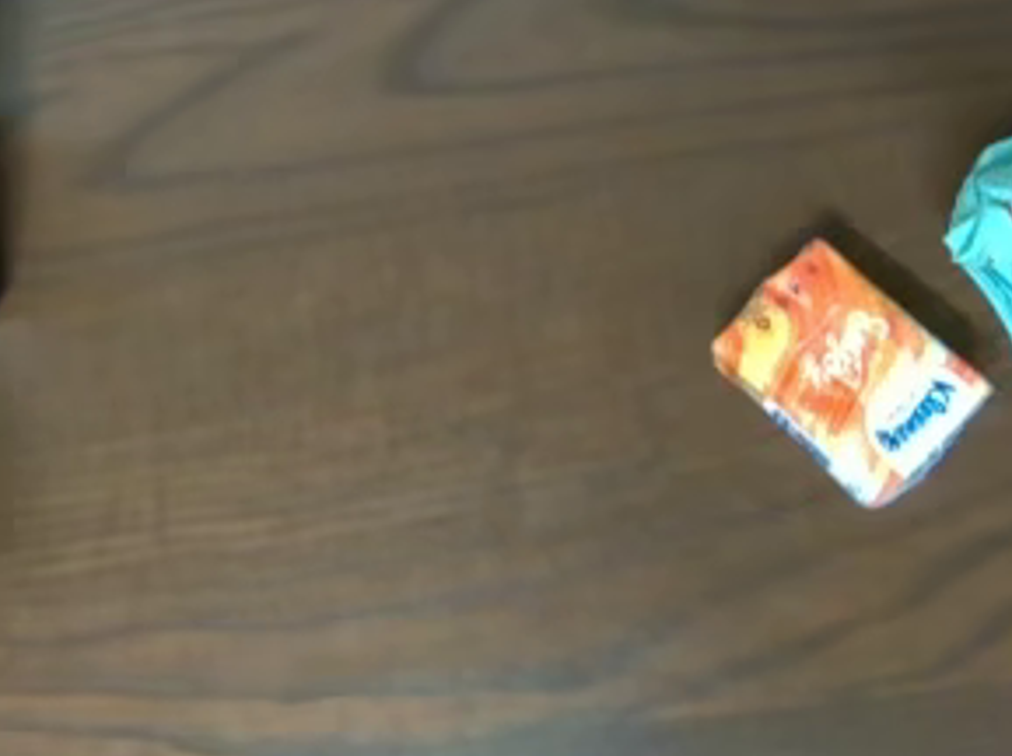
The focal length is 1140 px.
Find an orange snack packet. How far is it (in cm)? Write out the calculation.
Location: (824, 351)
Endpoints: (761, 289), (939, 458)
Span in pixels = √((939 - 761)² + (458 - 289)²) = 245 px
Actual span ≈ 7.6 cm
Depth = focal length × actual span / span in pixels = 1140 × 7.6 / 245 = 35.4 cm
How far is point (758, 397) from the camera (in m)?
0.372
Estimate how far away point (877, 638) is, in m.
0.369
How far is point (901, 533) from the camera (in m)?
0.374
